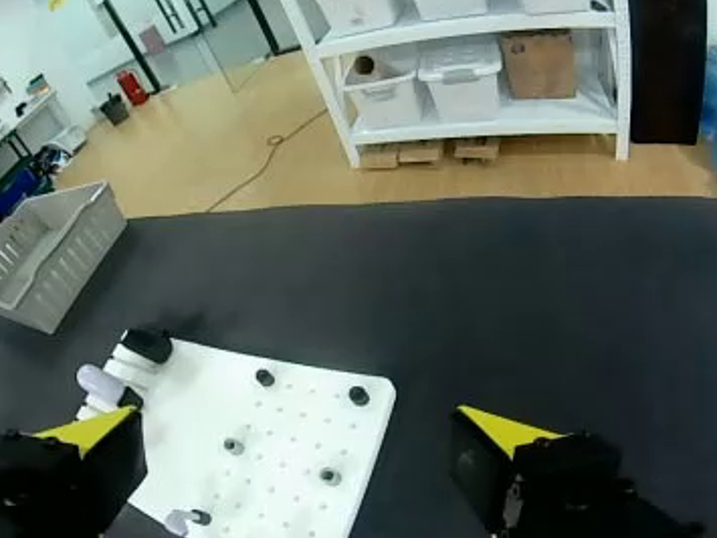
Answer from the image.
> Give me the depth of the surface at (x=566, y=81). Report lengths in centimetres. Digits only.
140.7
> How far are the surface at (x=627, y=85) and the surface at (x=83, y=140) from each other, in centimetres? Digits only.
471.2
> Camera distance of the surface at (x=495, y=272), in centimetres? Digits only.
33.4
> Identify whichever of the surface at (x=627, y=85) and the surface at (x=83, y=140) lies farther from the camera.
surface at (x=83, y=140)
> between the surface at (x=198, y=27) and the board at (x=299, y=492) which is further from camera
surface at (x=198, y=27)
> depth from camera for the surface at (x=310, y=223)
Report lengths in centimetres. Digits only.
44.8
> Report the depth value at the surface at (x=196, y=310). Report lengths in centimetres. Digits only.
41.0
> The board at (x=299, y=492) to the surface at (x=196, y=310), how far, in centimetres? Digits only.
22.7
